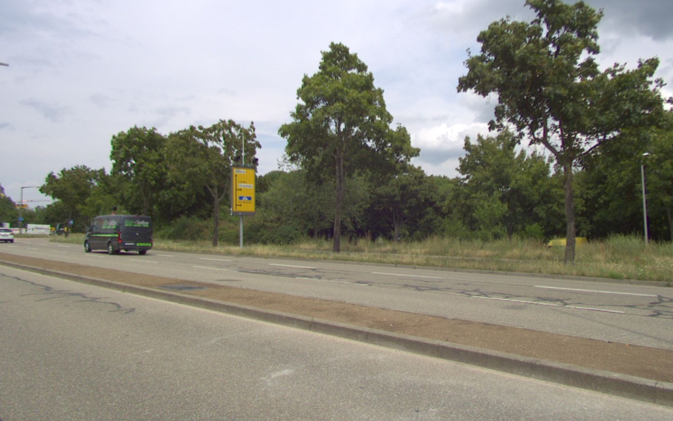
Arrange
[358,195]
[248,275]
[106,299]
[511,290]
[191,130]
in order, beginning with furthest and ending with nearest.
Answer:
[358,195] > [191,130] > [248,275] > [511,290] > [106,299]

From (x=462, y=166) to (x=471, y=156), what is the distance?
1.18 metres

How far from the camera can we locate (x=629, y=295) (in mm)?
11701

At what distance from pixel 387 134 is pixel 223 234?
24548 mm

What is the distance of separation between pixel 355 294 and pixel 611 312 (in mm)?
5420

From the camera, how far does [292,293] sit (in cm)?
1144

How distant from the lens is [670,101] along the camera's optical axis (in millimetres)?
15345

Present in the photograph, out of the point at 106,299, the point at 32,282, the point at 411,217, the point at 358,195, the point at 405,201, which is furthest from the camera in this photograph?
the point at 411,217

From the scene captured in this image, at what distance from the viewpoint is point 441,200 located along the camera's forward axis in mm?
46991

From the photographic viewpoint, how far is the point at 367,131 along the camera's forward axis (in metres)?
22.5

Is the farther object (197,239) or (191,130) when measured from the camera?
(197,239)

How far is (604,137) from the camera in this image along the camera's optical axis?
1775cm

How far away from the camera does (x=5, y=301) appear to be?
1059 cm

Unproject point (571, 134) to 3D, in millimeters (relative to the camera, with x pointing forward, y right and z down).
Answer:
(17956, 9228, -2915)

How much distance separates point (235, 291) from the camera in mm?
11757

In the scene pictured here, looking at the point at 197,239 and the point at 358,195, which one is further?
the point at 197,239

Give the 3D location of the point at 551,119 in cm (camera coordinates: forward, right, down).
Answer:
(1559, 732, -301)

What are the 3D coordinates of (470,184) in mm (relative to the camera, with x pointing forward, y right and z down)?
(43759, 12704, -2430)

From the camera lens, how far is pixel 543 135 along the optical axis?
55.8 feet

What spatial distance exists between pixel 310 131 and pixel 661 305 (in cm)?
1611

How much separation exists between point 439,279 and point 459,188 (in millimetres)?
27034

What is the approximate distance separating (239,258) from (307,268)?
25.9ft
